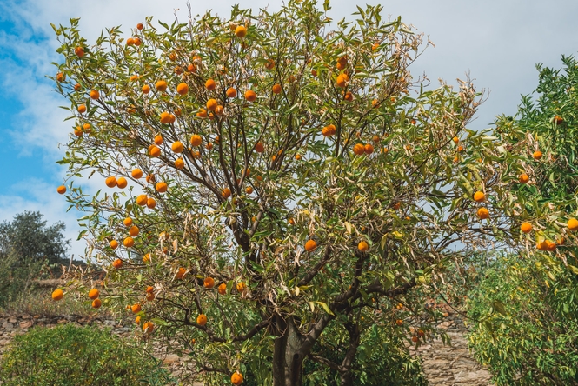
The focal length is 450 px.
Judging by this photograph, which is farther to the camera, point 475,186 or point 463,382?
point 463,382

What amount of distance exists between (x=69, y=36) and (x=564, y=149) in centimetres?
457

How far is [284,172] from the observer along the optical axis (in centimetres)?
365

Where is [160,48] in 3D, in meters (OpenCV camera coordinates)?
(-1.01, -1.13, 3.50)

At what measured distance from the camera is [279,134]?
3544 millimetres

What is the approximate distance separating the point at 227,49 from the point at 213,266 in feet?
4.96

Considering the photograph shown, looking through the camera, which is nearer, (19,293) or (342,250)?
(342,250)

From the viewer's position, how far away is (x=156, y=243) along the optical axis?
336cm

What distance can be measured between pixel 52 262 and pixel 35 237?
4.39ft

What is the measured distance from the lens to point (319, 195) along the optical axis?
9.74 feet

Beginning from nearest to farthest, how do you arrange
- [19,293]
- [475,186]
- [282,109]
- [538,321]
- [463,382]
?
1. [475,186]
2. [282,109]
3. [538,321]
4. [463,382]
5. [19,293]

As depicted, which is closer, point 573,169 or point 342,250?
point 342,250

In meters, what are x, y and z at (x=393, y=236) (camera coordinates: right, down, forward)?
(0.64, 0.26, 2.81)

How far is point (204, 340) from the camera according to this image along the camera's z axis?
4196 mm

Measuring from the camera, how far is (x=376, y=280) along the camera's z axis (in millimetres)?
3564

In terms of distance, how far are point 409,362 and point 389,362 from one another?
1.49ft

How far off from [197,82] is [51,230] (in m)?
16.1

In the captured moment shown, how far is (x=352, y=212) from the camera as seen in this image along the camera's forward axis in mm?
2783

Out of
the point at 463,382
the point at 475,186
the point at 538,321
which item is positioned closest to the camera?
the point at 475,186

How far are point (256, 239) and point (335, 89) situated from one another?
3.85 ft

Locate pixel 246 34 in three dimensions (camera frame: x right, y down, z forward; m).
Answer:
(-0.29, -1.07, 3.04)

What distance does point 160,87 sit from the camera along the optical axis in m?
2.86

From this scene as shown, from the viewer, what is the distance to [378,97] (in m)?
3.32
